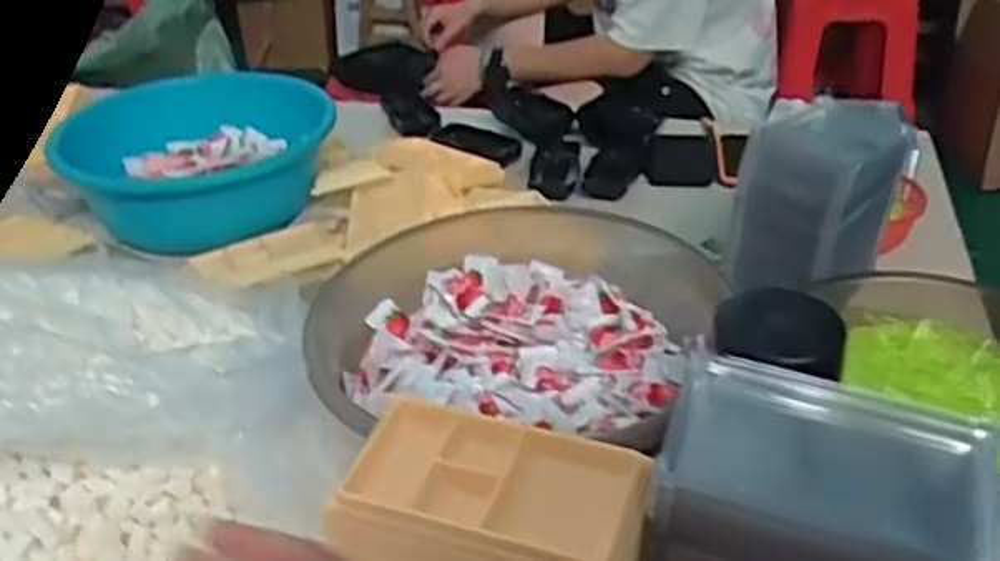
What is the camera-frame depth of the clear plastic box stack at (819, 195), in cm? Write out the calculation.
Edge pixels: (819, 98), (819, 279)
True size across the view ≈ 13.9 cm
Size in pixels = 279 - 98 = 181 px
Focal length ≈ 930 px
Distance = focal length * true size / size in pixels = 930 * 13.9 / 181 = 71.4 cm
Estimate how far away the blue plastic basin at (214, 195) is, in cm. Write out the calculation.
Edge pixels: (47, 163), (336, 106)
True size across the view ≈ 31.3 cm
Size in pixels = sqrt((336 - 47)^2 + (163 - 106)^2) = 295 px
Distance = focal length * true size / size in pixels = 930 * 31.3 / 295 = 98.7 cm
